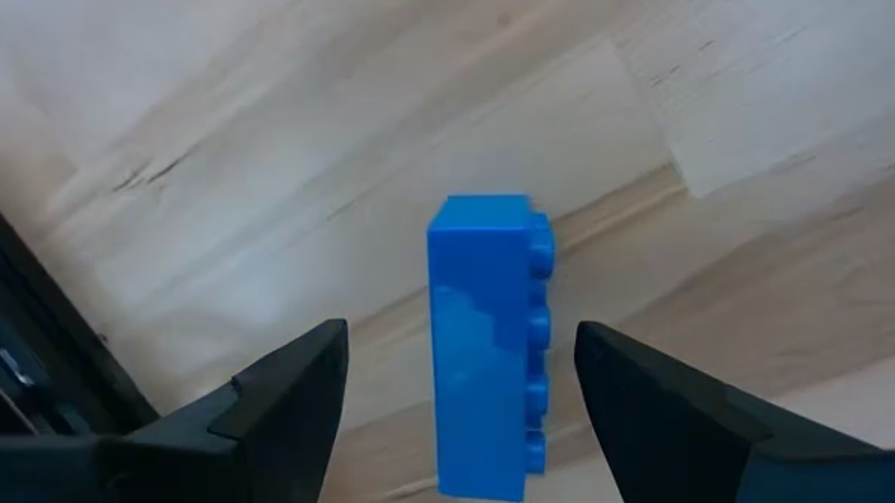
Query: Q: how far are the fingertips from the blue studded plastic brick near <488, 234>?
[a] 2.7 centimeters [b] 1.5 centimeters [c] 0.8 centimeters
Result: [a] 2.7 centimeters
